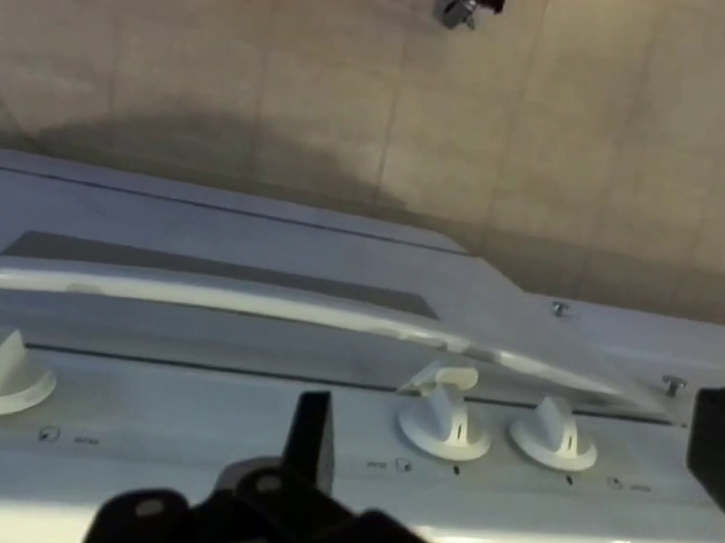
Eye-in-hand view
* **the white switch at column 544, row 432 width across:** 1.4 inches
